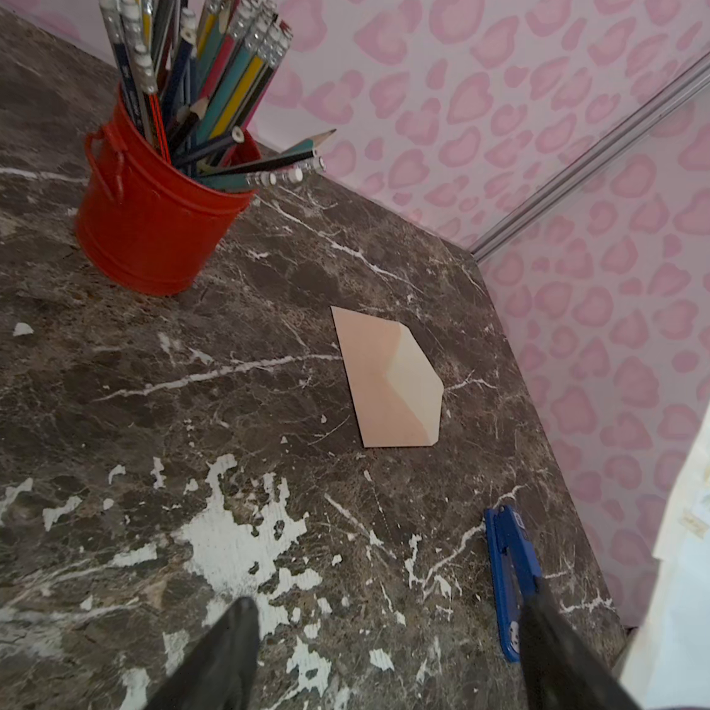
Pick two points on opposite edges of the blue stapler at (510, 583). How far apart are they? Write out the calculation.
True size: about 5.5 cm
Endpoints: (493, 586), (541, 580)
Size in the image = sqrt((541 - 493)^2 + (586 - 580)^2) = 48 px
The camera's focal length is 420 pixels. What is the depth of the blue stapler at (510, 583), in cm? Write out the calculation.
Distance = focal length * true size / size in the image = 420 * 5.5 / 48 = 48.1 cm
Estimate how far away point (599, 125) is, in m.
0.739
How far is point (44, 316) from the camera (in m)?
0.278
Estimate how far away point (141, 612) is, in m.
0.248
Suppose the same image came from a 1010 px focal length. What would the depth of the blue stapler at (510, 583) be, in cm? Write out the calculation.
Distance = focal length * true size / size in the image = 1010 * 5.5 / 48 = 115.7 cm
